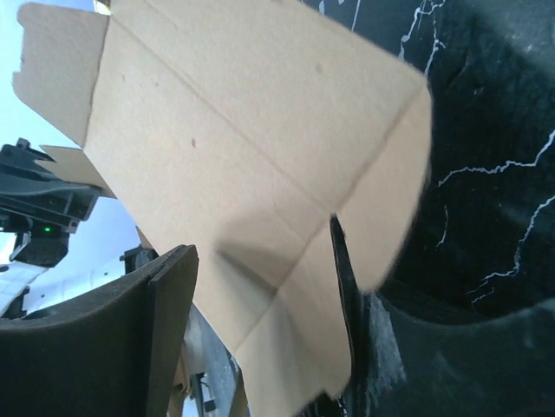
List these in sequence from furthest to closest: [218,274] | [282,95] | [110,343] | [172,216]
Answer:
1. [172,216]
2. [218,274]
3. [282,95]
4. [110,343]

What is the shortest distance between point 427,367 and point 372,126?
0.242 feet

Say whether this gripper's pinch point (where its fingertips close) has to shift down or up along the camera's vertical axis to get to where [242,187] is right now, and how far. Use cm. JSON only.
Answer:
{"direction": "up", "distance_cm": 2.7}

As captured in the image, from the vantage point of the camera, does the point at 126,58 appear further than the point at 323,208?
Yes

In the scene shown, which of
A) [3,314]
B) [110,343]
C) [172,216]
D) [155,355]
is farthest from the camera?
[3,314]

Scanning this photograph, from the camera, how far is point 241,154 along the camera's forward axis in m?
0.145

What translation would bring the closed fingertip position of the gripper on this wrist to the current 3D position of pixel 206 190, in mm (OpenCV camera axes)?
(-25, -27, 10)

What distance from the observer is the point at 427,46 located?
11.6 centimetres

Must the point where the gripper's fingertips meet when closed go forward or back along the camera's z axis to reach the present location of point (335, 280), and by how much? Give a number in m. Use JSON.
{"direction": "back", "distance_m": 0.033}

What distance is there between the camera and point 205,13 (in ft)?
0.488

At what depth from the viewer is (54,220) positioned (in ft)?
1.259

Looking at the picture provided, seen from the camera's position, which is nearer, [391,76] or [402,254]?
[391,76]

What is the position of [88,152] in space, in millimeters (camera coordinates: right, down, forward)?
(-126, -39, 225)

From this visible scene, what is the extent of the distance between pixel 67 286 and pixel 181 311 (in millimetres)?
602

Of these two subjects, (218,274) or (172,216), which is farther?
(172,216)

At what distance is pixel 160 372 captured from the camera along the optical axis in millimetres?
107

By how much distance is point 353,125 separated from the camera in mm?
114

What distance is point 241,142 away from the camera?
0.474ft

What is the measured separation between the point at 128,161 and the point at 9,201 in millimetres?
258

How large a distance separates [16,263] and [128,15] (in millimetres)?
474

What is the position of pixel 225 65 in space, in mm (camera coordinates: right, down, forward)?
(-22, -62, 145)

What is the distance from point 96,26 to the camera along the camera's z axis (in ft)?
0.631

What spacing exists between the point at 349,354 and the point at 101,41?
0.685 feet

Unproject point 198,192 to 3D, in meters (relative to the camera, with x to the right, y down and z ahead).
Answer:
(-0.038, -0.009, 0.164)

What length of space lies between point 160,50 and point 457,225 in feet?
0.510

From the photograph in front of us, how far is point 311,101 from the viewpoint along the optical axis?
122 millimetres

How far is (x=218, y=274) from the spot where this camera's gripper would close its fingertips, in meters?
0.023
